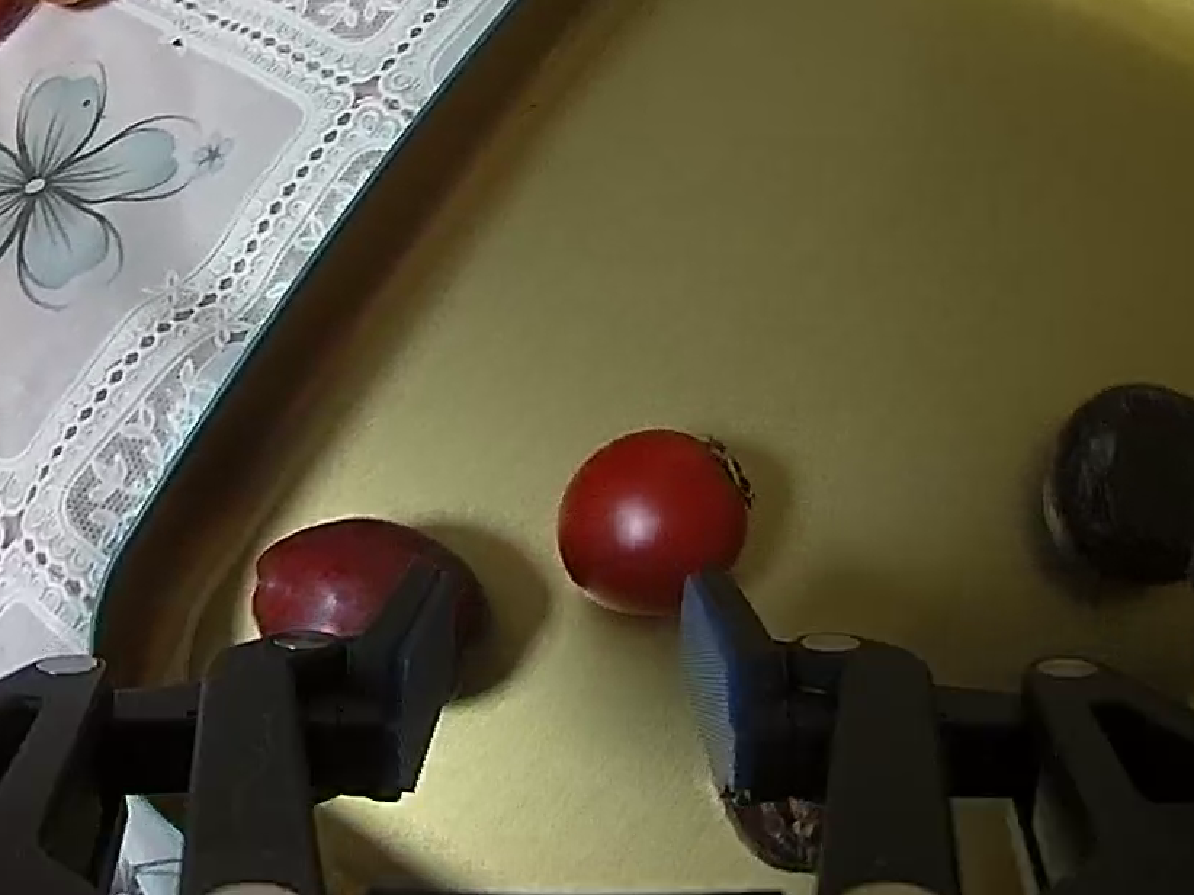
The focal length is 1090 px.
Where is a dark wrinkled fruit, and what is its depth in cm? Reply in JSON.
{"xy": [1125, 503], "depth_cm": 18.5}
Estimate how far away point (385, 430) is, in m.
0.221
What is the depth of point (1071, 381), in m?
0.221
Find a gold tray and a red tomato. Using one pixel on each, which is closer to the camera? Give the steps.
Gold tray: at (926, 90), depth ≈ 24.8 cm
Red tomato: at (654, 519), depth ≈ 18.7 cm
Comparison: 18.7 < 24.8
Closer to the camera: red tomato
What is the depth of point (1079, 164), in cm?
23.9
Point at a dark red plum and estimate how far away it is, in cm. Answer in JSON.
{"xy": [334, 577], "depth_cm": 17.9}
